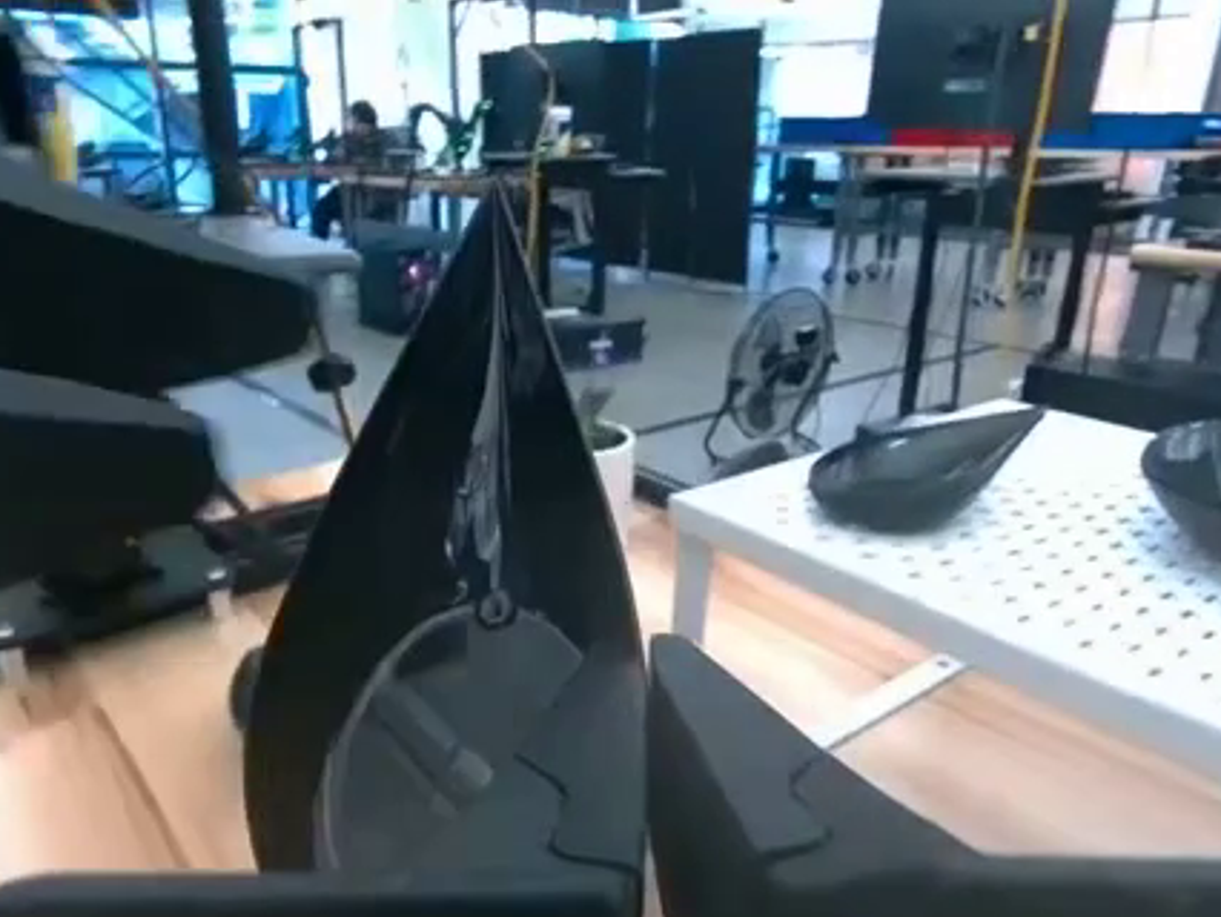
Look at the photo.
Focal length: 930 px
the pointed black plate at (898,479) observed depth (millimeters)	297
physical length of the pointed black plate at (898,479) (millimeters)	66
